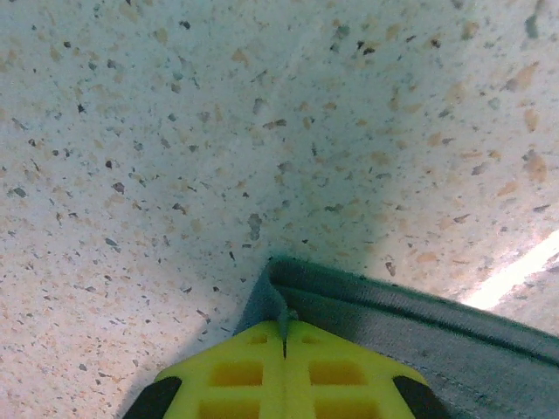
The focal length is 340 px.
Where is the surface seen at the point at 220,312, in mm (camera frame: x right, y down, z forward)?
(-18, 30, 102)

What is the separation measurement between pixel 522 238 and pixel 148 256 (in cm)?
9.4

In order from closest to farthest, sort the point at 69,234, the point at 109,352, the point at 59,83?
the point at 59,83
the point at 69,234
the point at 109,352

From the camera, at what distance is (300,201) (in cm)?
7.9

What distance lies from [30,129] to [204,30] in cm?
5.8

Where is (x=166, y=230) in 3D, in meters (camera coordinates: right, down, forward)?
(-0.031, 0.005, 0.093)

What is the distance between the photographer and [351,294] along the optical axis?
0.281 feet

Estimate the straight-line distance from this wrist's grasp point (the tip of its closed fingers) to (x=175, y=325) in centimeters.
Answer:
3.9

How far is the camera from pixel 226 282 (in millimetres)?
96

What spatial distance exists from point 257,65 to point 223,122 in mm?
14

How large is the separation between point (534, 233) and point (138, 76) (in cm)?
9.0

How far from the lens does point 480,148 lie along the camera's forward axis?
2.52 inches

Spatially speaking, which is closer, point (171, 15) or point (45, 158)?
point (171, 15)

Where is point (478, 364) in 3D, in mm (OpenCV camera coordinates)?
(50, 38, 85)

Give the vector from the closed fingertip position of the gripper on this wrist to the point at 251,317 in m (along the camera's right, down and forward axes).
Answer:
(-0.010, -0.005, 0.005)

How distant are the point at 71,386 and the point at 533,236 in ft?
0.583

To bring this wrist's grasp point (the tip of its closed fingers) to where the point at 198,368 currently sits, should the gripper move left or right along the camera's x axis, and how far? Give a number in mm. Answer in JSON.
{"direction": "left", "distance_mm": 17}

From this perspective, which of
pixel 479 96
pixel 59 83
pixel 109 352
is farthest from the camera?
pixel 109 352

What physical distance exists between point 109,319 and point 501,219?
0.121 metres

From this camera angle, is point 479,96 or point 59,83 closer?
point 479,96

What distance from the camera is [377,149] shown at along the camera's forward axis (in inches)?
2.72

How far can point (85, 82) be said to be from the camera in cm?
7.9

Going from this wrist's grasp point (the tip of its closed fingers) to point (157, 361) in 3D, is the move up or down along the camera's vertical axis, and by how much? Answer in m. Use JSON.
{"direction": "down", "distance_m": 0.019}

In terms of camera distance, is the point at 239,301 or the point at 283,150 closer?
the point at 283,150

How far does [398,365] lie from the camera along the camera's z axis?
0.066 m

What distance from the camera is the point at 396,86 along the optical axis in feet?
0.207

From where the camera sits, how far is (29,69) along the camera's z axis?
81 mm
